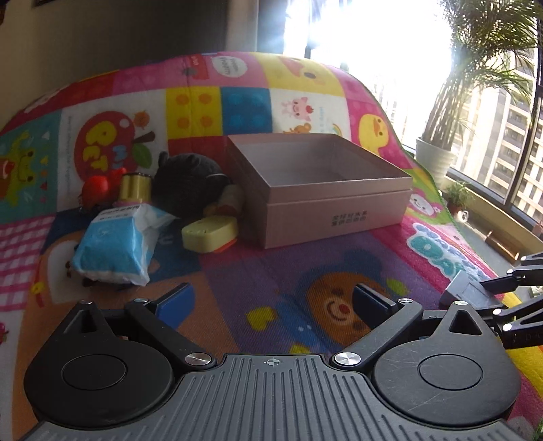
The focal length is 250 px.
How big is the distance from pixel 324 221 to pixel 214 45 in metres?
0.68

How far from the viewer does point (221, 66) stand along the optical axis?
1.389ft

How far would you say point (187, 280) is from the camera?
21.5 cm

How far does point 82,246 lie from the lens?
0.564ft

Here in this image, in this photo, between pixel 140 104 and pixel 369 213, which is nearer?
pixel 369 213

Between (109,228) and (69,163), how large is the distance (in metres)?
0.24

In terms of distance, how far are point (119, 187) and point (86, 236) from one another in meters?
0.09

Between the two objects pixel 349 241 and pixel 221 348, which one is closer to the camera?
pixel 221 348

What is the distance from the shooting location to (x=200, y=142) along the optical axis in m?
0.41

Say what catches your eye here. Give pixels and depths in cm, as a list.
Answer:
- yellow case [208, 233]: 22.0 cm
- open pink box [322, 189]: 23.9 cm
- blue-white packet [115, 244]: 17.8 cm
- black plush [190, 183]: 25.9 cm
- gold spool [134, 187]: 25.9 cm
- red toy [96, 188]: 27.0 cm

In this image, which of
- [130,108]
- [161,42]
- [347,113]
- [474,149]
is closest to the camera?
[130,108]

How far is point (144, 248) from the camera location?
0.20m

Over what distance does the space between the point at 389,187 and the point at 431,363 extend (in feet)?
0.83

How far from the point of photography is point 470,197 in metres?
1.38

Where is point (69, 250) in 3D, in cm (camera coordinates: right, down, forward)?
(-23.3, 3.1, 22.4)

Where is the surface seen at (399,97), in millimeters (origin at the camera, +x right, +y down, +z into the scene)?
(1210, -1191, 1947)

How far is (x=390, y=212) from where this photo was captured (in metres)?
0.29

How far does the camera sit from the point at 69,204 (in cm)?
29.8
